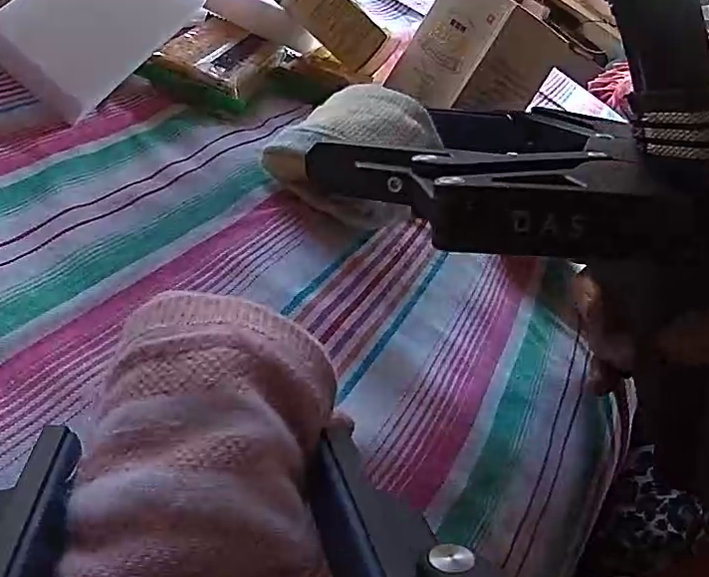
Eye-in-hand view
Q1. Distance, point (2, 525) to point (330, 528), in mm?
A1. 54 millimeters

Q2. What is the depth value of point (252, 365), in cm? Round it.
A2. 10 centimeters

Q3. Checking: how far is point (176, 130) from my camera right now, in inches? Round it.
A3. 10 inches

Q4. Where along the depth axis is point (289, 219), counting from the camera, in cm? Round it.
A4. 24 centimeters

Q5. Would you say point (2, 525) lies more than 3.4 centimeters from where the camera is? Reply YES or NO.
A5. YES

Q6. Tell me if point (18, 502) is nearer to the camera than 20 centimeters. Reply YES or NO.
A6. YES

